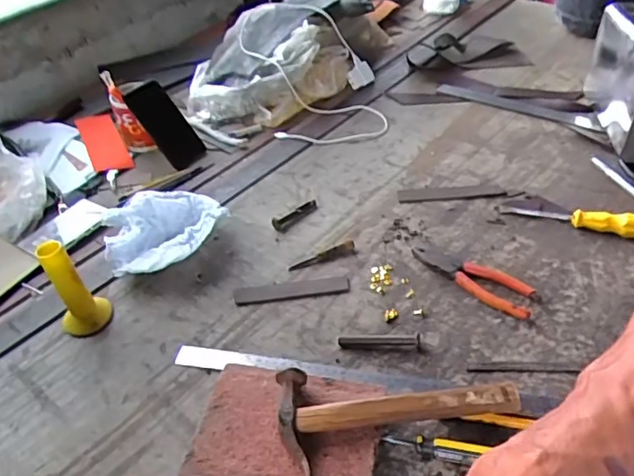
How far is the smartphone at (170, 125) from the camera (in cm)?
96.0
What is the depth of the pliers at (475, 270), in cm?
68.9
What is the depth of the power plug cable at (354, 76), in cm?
103.0
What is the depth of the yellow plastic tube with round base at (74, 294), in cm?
67.4
